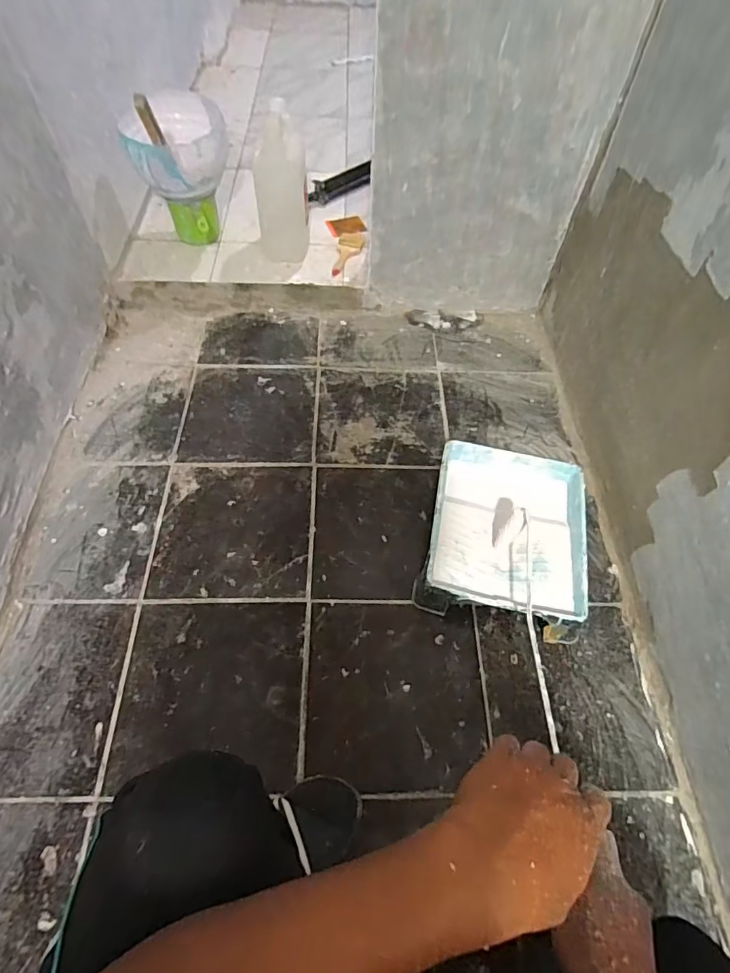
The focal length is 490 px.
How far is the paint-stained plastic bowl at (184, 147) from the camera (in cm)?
122.1
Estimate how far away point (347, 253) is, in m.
1.352
